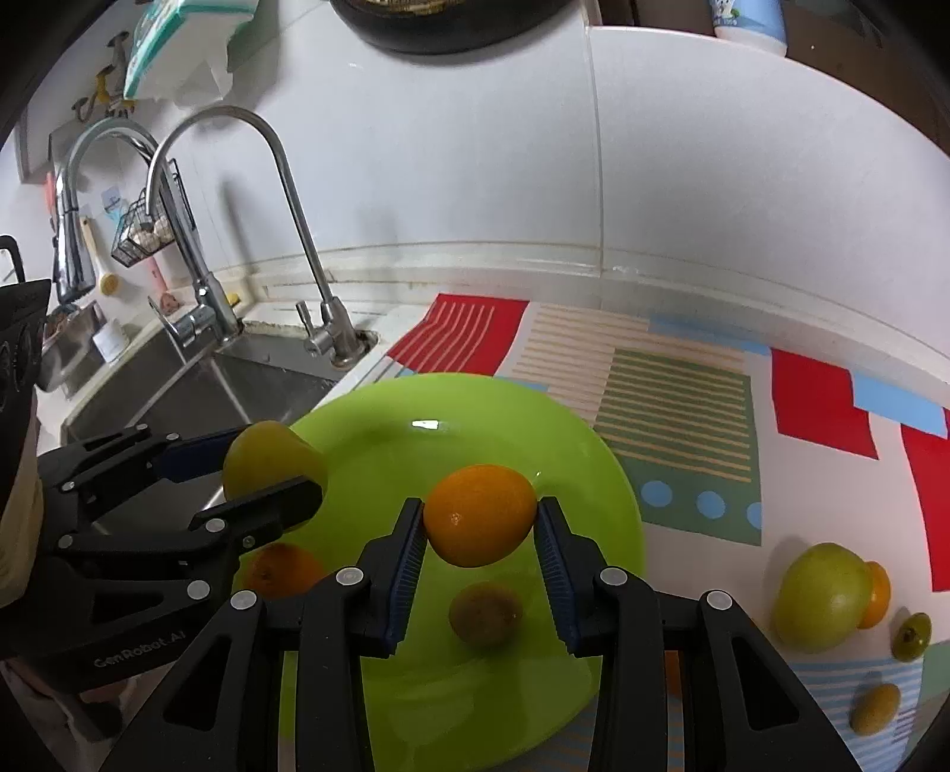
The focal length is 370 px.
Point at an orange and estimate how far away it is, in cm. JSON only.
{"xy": [480, 513], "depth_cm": 10.5}
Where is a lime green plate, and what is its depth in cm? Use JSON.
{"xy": [446, 706], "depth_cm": 10.5}
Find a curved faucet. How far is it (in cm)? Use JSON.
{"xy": [338, 333], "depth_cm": 31.5}
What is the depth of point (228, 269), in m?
0.50
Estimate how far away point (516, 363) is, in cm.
26.6
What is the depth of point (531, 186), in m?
0.25
